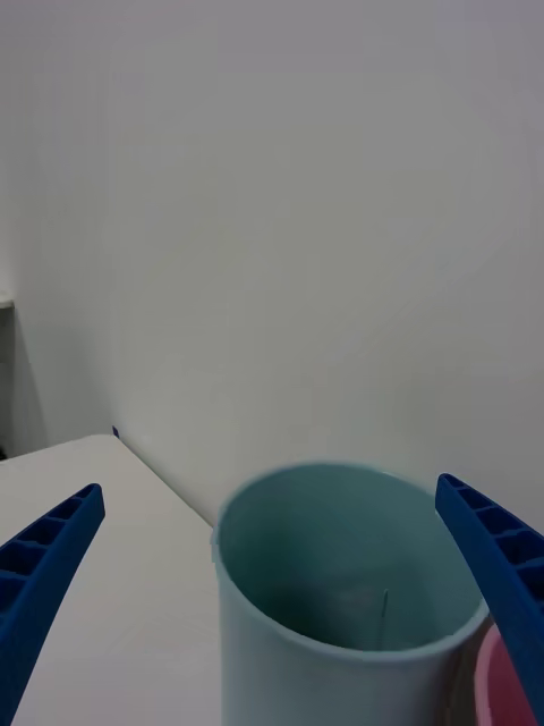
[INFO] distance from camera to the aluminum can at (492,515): Aluminum can not found
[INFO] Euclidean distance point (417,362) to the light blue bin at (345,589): 19.9 centimetres
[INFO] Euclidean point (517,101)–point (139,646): 53.3 centimetres
